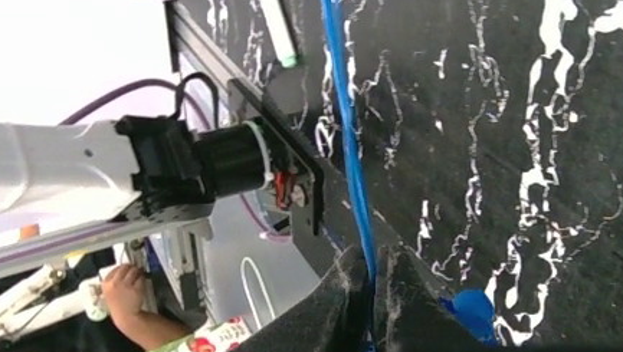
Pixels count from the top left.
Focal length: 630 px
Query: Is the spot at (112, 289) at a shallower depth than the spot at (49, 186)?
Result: No.
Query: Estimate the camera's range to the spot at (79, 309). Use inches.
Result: About 60.2 in.
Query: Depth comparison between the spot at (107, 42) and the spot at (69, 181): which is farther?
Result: The spot at (107, 42).
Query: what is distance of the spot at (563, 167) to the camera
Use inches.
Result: About 10.1 in.
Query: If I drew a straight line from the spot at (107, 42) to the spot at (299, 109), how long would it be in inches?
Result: About 14.7 in.
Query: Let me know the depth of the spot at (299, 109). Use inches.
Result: About 20.2 in.
